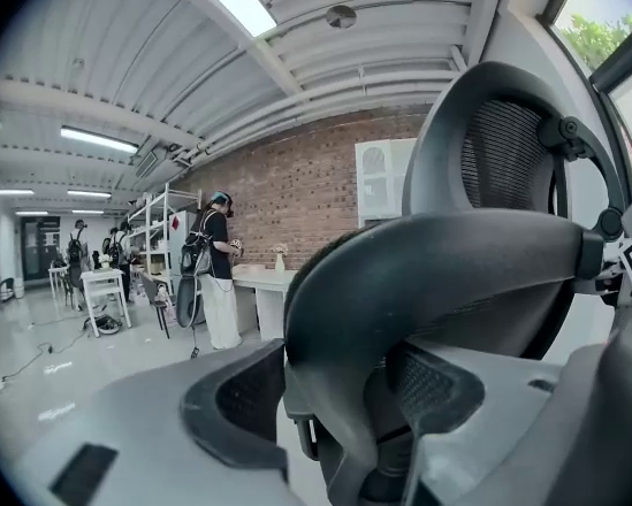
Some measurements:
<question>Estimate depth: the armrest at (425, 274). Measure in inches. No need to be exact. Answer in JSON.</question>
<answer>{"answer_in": 2}</answer>
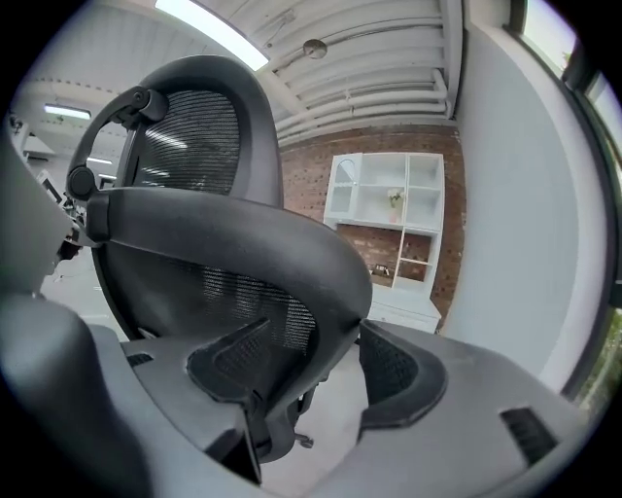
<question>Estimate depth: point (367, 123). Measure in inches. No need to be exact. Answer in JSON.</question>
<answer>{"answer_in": 56}</answer>
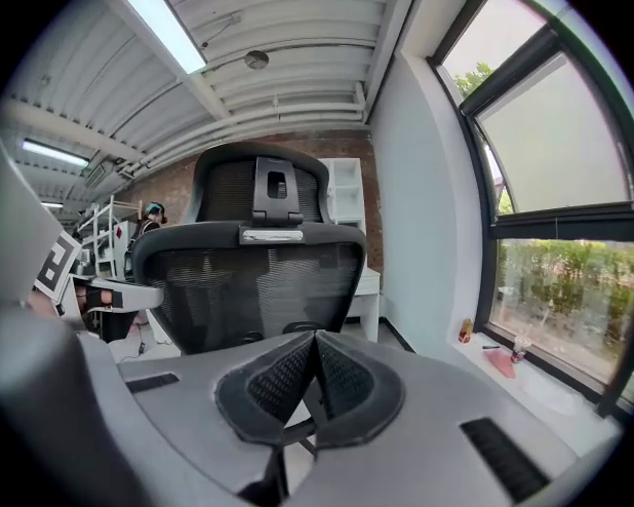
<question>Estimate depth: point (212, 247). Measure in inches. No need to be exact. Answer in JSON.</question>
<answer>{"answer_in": 9}</answer>
